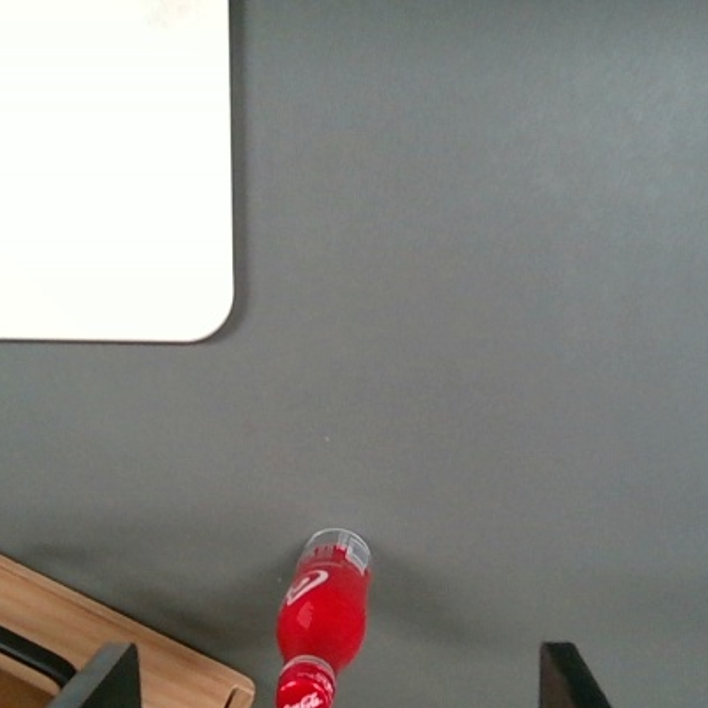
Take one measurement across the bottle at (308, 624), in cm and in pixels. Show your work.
Real span ~ 5.0 cm
Opposite edges: (279, 615), (361, 642)
Span in the image = sqrt((361 - 279)**2 + (642 - 615)**2) = 86 px
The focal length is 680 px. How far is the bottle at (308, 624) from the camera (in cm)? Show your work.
Depth = focal length * real span / span in the image = 680 * 5.0 / 86 = 39.5 cm
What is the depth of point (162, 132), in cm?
45.3
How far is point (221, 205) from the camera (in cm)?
46.0
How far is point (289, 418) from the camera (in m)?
0.484
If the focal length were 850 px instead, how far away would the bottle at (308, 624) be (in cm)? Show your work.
Depth = focal length * real span / span in the image = 850 * 5.0 / 86 = 49.4 cm
